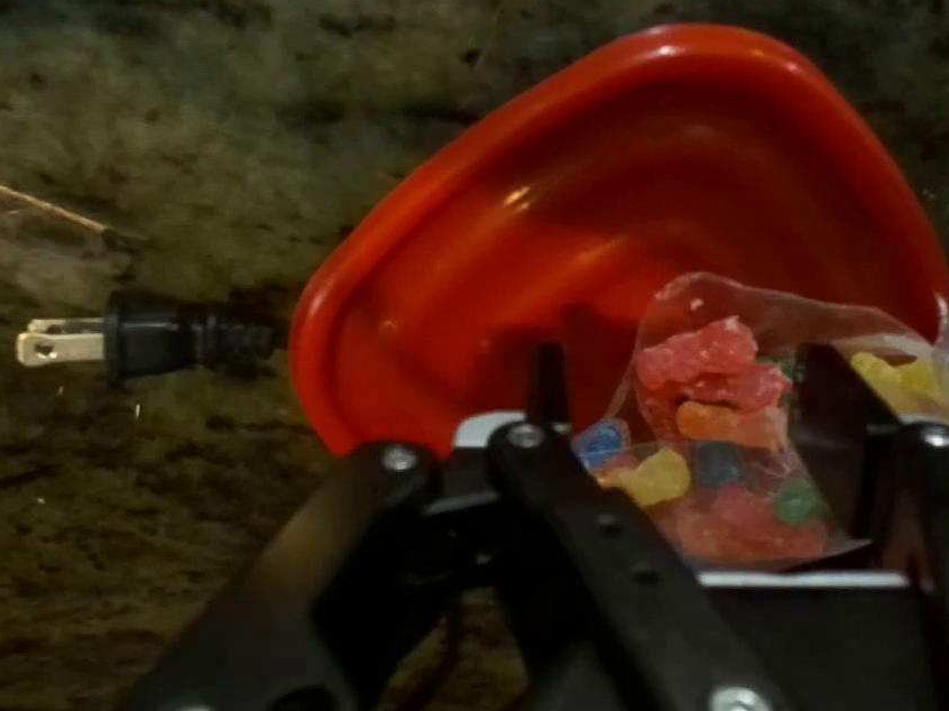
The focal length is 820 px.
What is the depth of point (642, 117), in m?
0.178
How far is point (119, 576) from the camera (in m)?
0.262
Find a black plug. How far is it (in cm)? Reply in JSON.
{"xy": [155, 336], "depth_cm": 18.8}
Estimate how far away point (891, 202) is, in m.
0.191
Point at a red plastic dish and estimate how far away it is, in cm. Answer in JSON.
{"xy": [683, 159], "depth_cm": 18.6}
